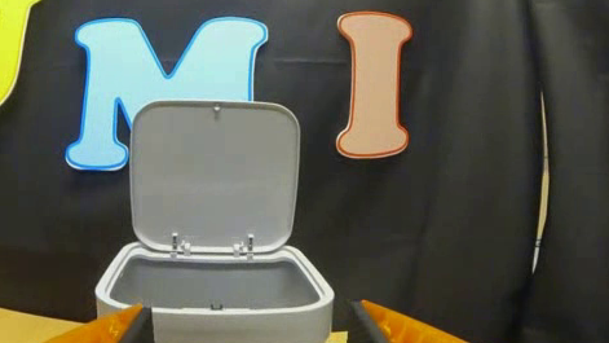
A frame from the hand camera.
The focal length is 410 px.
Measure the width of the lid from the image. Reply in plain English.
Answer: Around 19.1 cm across.
